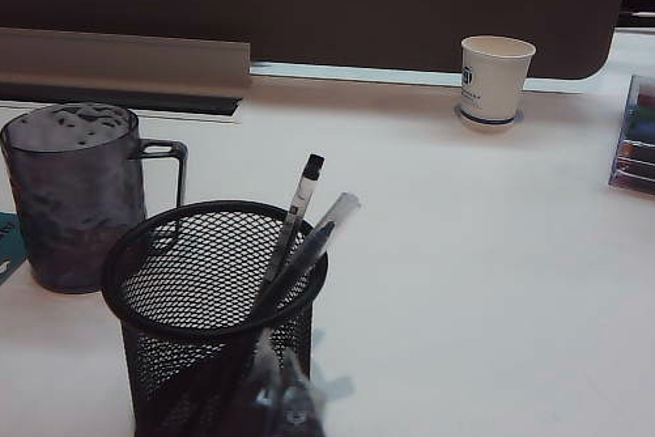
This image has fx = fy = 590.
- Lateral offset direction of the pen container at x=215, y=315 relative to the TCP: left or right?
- Left
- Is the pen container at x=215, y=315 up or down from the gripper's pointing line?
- Down
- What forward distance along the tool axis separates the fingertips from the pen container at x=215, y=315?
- 5.6 inches
